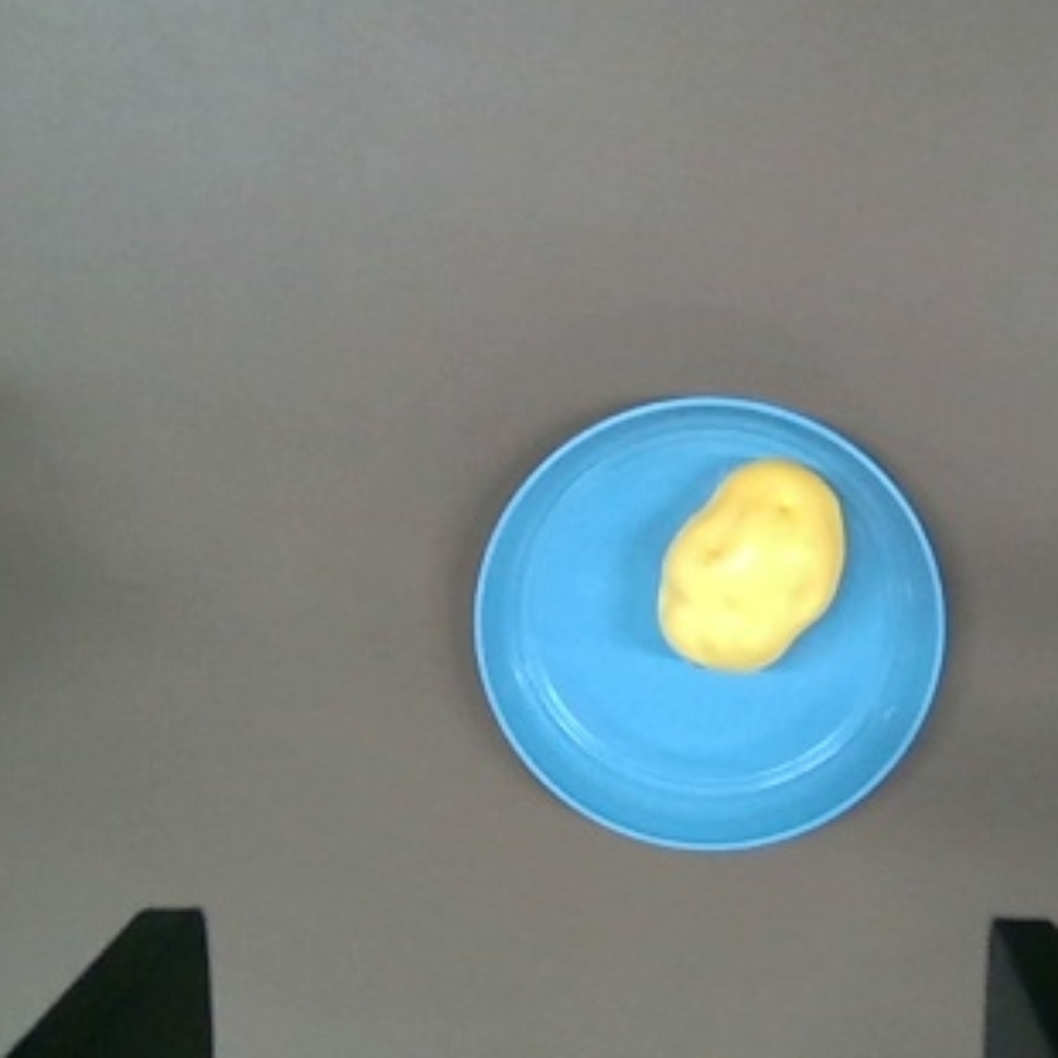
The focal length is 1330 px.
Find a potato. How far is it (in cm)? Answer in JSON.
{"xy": [752, 558], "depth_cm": 52.3}
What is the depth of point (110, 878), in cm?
61.0
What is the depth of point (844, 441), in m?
0.547
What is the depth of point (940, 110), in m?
0.541
